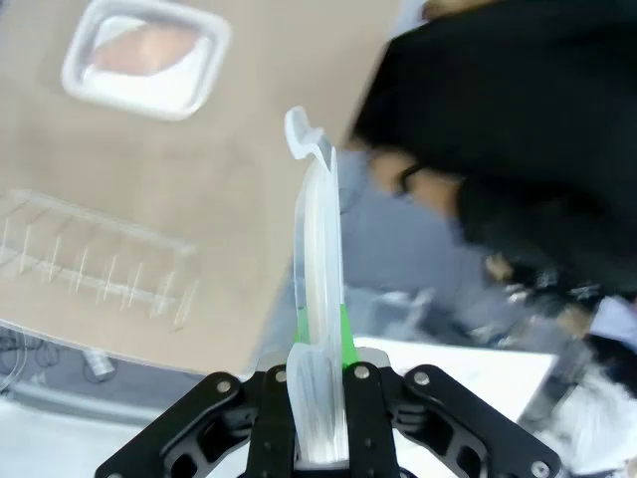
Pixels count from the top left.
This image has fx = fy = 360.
In this image, which is closer: point (x=424, y=234) or point (x=63, y=377)? Point (x=63, y=377)
How distant is point (x=76, y=356) from point (x=429, y=305) (centimeters)? Round it. 184 cm
From the camera, how far is point (x=76, y=356) (centimeters)? Round it. 124 cm
How far does point (x=390, y=313) lie from the point of view of this shot (centimeters)? Round it. 181 cm
Which one is closer up, point (x=298, y=14) or point (x=366, y=207)? Point (x=298, y=14)
